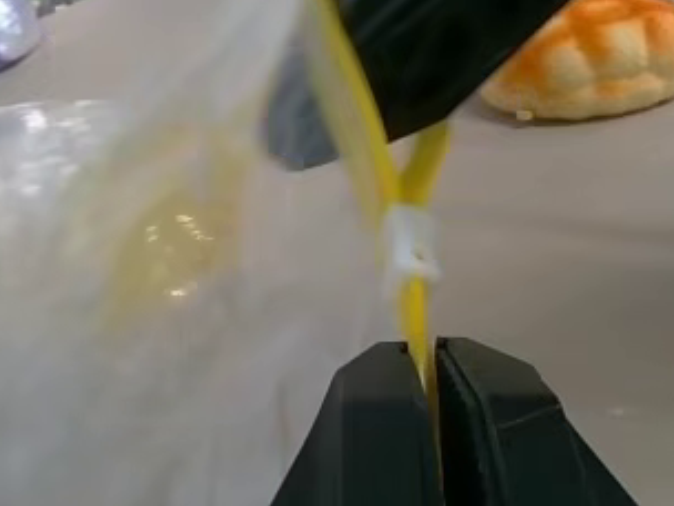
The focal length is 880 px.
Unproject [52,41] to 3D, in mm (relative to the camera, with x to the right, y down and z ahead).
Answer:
(-202, -149, 632)

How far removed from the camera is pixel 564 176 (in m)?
0.299

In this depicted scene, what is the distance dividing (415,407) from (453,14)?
2.73 inches

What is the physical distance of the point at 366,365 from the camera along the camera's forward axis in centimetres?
8.7

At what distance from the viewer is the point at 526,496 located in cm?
6.7

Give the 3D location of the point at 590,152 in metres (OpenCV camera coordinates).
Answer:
(0.089, -0.035, 0.311)

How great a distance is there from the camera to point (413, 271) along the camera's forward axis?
0.373 feet

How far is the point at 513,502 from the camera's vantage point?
2.60 inches

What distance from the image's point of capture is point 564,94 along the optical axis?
0.323 m

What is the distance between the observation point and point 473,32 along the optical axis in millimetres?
128

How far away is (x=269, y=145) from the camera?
15.4 cm
